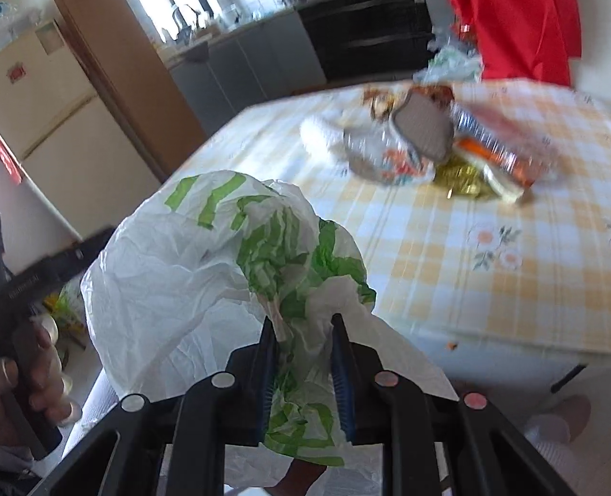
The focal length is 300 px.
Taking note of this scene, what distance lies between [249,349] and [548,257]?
0.30 m

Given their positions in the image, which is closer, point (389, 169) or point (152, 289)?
point (152, 289)

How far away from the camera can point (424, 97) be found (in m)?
0.37

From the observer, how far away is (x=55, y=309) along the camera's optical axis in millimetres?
1084

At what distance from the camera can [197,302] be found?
0.12m

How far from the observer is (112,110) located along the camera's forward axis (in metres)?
1.02

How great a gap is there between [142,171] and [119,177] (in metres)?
0.12

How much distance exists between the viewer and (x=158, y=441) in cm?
5.9

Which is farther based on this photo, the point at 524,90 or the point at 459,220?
the point at 524,90

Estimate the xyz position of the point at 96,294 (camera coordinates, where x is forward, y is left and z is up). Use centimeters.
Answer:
(11.5, 10.1, -2.2)

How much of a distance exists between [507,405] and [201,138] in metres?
1.61

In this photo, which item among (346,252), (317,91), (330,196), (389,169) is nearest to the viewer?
(346,252)

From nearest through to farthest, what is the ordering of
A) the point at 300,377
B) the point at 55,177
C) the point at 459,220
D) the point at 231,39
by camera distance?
the point at 300,377 < the point at 459,220 < the point at 55,177 < the point at 231,39

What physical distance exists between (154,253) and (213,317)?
0.128 feet

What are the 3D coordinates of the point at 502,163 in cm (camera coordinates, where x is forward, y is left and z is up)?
(28.6, -23.6, 10.2)

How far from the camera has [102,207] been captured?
1.09 meters

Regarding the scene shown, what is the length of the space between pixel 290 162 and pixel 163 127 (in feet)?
3.46

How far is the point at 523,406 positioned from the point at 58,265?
37.7 centimetres

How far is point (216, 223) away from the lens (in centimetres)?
11.6

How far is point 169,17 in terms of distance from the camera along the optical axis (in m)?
1.69

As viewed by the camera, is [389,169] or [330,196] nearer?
[389,169]

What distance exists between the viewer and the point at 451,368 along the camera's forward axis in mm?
217

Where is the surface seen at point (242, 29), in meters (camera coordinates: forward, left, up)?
(1.621, 0.441, 1.543)
